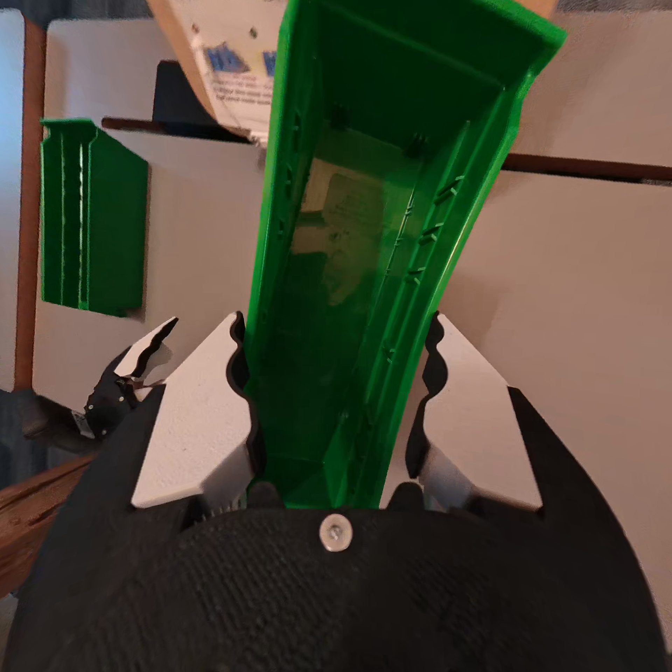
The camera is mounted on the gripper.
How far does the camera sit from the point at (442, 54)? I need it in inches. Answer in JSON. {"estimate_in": 4.9}
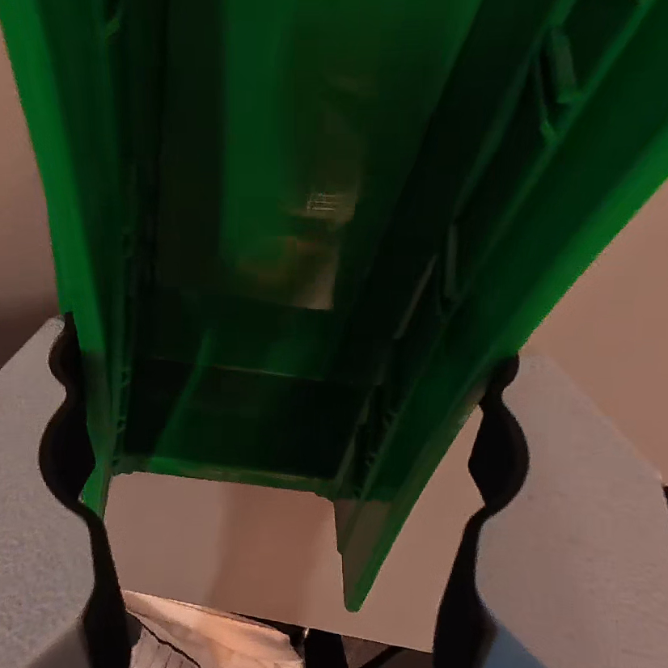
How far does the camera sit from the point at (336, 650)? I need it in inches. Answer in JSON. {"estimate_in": 24.2}
